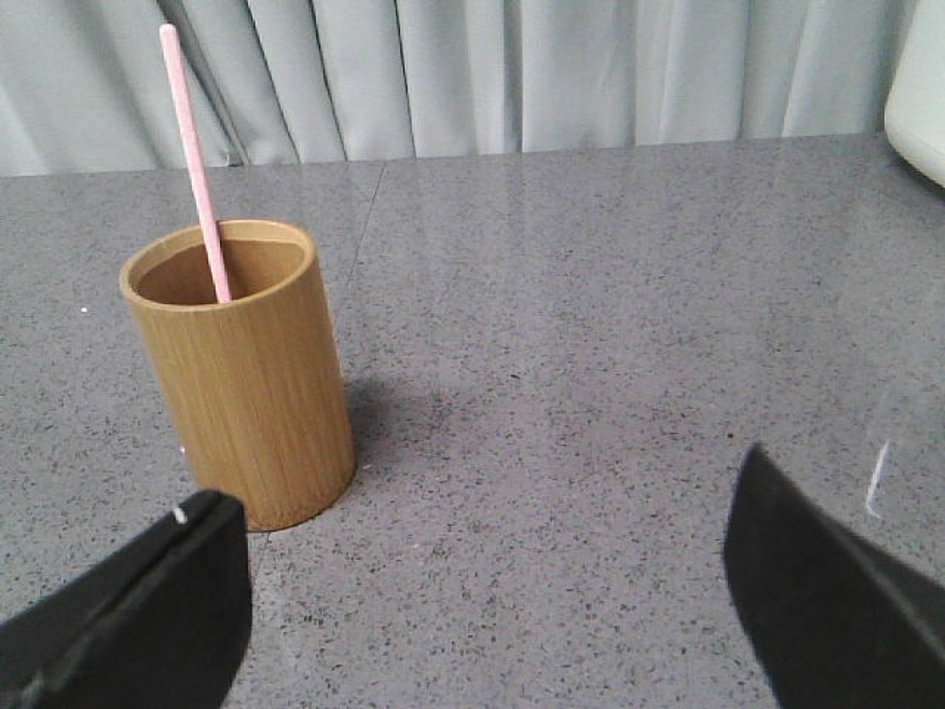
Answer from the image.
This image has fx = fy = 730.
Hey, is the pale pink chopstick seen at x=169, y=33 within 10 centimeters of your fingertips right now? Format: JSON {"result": false}
